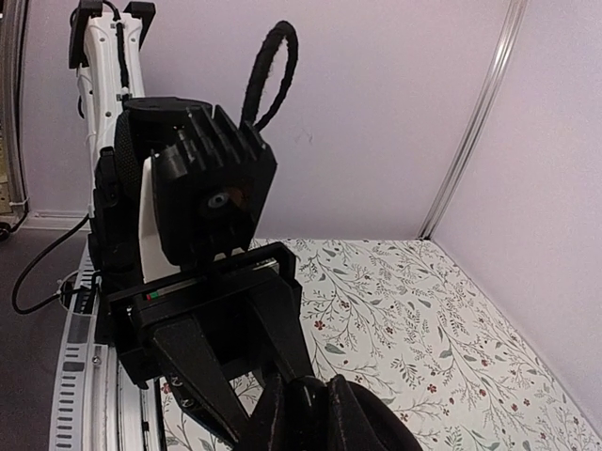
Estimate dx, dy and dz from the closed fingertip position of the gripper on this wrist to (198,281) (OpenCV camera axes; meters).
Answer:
(-0.048, -0.026, 0.045)

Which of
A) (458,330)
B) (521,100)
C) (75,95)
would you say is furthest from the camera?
(521,100)

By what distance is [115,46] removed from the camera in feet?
0.83

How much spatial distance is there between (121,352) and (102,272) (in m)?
0.29

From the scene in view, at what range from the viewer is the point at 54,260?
0.42 m

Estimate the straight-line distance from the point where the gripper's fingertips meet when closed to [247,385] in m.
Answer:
0.32

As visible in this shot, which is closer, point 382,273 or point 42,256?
point 42,256

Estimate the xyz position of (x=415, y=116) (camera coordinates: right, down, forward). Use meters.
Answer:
(0.264, -0.249, 0.688)

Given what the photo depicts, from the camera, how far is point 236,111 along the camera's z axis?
1.817ft

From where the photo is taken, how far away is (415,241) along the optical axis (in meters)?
0.82

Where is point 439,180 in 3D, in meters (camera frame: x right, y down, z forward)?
(0.381, -0.119, 0.828)

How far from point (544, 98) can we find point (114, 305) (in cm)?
84.0

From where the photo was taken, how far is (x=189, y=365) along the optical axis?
0.346 feet

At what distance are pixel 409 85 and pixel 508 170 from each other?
31.7 cm

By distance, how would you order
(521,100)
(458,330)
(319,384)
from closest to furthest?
1. (319,384)
2. (458,330)
3. (521,100)

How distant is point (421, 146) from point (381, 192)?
0.510 ft

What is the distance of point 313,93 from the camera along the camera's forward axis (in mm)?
584

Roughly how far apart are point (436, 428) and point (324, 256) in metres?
0.39

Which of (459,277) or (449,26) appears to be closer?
(449,26)

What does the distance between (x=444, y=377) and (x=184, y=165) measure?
1.707 feet

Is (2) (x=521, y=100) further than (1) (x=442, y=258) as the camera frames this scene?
No

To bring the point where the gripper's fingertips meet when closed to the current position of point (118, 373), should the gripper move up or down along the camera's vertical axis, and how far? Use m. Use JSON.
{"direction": "down", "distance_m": 0.130}

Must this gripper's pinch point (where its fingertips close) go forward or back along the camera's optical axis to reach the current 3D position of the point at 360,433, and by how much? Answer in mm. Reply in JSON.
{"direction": "back", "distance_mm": 33}

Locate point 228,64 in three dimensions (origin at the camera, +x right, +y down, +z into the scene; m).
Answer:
(-0.128, -0.276, 0.500)

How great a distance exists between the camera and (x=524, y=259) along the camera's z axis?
0.61m

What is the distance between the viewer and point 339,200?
0.75 metres

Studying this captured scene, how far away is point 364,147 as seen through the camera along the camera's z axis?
0.69 metres
